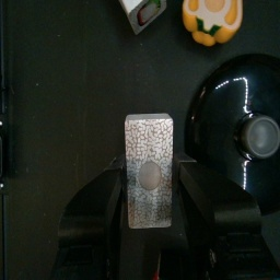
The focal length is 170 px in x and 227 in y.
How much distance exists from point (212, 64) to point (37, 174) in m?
0.214

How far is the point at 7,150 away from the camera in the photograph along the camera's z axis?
20.3 cm

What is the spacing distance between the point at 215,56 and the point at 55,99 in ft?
0.587

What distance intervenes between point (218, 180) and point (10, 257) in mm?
242

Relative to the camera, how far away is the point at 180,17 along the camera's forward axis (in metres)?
0.179

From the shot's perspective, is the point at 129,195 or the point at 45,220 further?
the point at 45,220

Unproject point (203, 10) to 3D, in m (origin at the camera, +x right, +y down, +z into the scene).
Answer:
(0.055, -0.084, 0.148)

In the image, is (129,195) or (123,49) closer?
(129,195)

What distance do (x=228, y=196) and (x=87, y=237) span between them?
63mm

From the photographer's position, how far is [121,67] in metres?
0.187

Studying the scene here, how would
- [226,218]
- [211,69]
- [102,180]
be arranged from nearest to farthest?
[226,218]
[102,180]
[211,69]

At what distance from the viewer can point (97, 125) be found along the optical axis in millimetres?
189

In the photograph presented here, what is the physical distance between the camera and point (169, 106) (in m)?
0.179

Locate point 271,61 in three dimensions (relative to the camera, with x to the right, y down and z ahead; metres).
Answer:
(0.126, -0.056, 0.164)

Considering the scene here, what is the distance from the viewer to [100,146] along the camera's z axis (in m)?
0.189

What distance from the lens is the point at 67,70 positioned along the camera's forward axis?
195 millimetres

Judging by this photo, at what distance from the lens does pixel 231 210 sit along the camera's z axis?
0.072 metres

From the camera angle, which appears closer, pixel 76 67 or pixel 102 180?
pixel 102 180

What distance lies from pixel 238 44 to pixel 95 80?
152 millimetres

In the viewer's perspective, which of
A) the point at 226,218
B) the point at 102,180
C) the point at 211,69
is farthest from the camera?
the point at 211,69

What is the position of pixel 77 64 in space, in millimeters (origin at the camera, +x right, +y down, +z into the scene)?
(-72, -64, 194)

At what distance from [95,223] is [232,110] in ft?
0.490

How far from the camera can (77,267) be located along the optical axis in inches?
2.61
